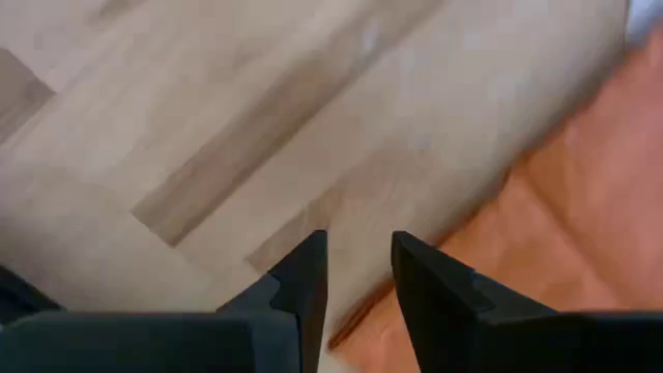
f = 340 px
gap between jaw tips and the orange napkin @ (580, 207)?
119 mm, roughly.
